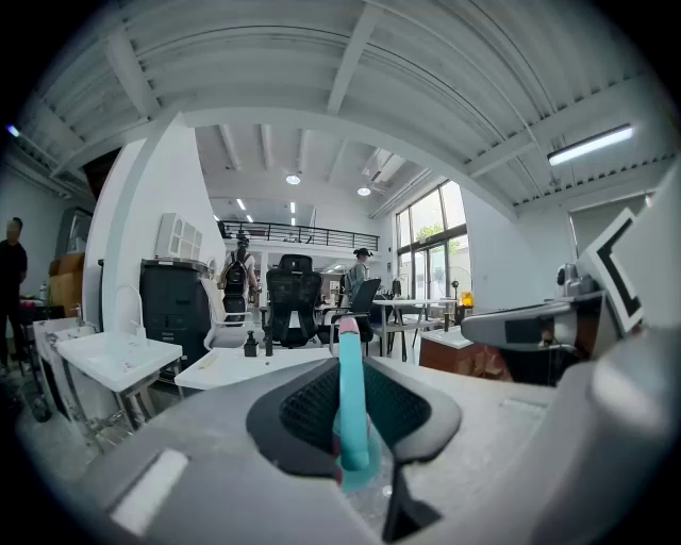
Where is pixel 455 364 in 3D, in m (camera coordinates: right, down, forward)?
(0.817, 0.651, 0.943)

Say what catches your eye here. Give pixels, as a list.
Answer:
- spray bottle (351, 410)

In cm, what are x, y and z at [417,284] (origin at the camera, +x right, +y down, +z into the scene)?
(256.2, 32.4, 528.7)

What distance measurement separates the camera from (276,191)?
5.417 metres

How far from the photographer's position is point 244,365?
62.5 centimetres

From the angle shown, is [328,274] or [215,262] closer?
[215,262]

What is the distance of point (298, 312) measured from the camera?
1.379 meters

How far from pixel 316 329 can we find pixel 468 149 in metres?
2.708

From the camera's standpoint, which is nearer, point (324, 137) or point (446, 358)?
point (446, 358)

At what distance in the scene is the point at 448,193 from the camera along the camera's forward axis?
4.010 metres

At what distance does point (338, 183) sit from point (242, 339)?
249.86 inches

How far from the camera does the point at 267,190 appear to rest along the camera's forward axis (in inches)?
209.77

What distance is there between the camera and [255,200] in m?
5.367

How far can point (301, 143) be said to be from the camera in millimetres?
3989

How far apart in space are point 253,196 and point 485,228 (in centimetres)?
727.0

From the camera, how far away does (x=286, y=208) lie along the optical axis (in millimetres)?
6085

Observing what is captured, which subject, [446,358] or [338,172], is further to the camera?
[338,172]

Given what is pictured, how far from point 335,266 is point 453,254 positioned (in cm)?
418.9
